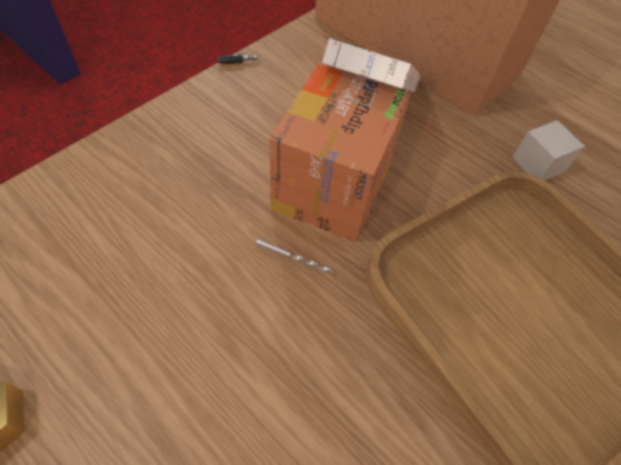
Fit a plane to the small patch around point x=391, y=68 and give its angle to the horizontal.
51 degrees
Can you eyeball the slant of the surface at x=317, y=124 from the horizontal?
0 degrees
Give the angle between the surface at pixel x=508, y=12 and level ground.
90 degrees
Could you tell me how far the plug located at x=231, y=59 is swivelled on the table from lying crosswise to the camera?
11 degrees
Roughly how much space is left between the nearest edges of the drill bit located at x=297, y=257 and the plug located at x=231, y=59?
18.4 cm
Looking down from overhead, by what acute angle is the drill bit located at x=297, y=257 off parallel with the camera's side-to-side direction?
23 degrees
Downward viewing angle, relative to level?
57 degrees
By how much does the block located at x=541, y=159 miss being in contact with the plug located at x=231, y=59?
23.2 cm
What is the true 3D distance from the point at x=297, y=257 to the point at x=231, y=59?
20.5 cm
